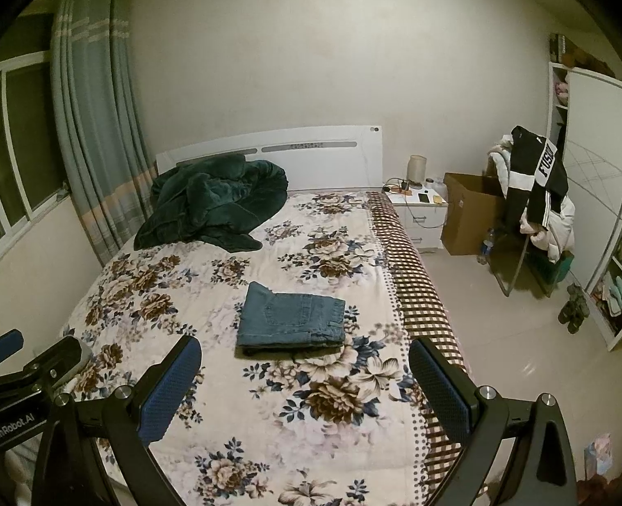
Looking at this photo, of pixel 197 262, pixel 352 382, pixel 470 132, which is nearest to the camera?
pixel 352 382

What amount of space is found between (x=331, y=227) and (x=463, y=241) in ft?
3.809

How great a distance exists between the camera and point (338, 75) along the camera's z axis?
1381 millimetres

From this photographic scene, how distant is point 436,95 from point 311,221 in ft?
4.402

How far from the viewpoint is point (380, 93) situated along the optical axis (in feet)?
4.728

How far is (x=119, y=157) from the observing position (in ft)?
4.310

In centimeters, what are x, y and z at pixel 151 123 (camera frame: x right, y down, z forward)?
(-124.5, -104.5, 150.4)

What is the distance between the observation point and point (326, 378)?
2.079 feet

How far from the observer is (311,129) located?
1578 mm

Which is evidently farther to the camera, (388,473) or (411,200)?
(411,200)

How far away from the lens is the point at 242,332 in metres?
0.675

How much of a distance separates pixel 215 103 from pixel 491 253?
94.10 inches

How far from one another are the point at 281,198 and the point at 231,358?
113.2 centimetres

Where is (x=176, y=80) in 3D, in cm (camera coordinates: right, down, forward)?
(-96.5, -128.9, 133.7)

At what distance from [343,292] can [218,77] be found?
1641 mm

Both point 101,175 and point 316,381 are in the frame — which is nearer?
point 316,381

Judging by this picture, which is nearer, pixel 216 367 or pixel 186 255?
pixel 216 367

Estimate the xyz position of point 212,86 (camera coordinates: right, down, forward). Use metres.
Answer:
(-0.679, -1.189, 1.399)

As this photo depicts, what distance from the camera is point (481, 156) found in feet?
5.378

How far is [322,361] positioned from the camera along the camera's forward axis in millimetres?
680

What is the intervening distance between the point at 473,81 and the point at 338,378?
2.117m

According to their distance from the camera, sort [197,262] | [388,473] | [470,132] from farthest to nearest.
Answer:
[470,132], [197,262], [388,473]

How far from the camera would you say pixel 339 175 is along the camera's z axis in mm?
1738
